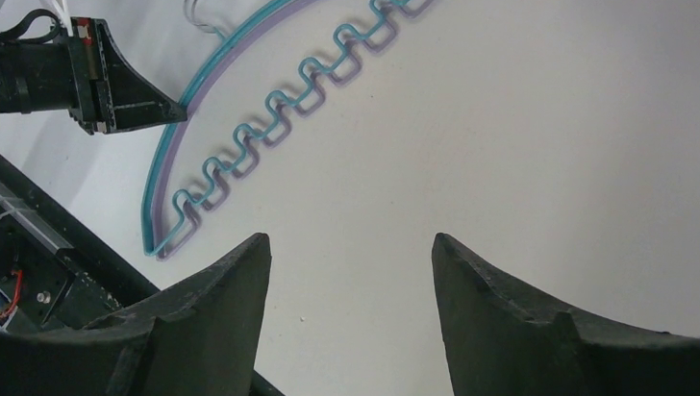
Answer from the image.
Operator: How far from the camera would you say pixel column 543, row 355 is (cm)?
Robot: That's 6.4 cm.
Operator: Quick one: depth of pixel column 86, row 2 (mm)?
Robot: It's roughly 516 mm from the lens.
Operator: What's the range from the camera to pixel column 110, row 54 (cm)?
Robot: The depth is 36.8 cm.
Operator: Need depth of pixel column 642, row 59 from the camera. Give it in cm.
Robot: It's about 33.7 cm away.
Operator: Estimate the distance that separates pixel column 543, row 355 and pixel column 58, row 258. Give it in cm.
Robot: It's about 55.8 cm.
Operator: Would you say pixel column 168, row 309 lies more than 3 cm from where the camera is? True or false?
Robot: true
